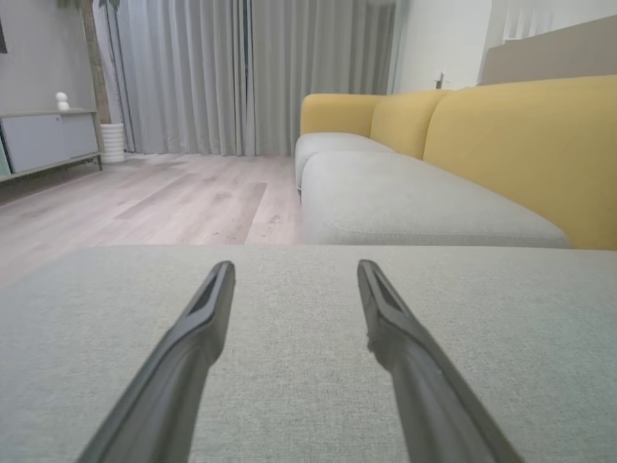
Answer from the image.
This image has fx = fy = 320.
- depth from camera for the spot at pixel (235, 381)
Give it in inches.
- Its depth is about 8.7 in.
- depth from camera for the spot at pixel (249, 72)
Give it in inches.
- Its depth is about 135.3 in.
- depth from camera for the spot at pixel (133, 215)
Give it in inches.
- Its depth is about 64.1 in.
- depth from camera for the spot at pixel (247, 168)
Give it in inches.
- Its depth is about 117.2 in.
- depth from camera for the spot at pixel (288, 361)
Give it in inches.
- Its depth is about 9.4 in.
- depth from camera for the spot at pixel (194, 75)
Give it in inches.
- Its depth is about 134.3 in.
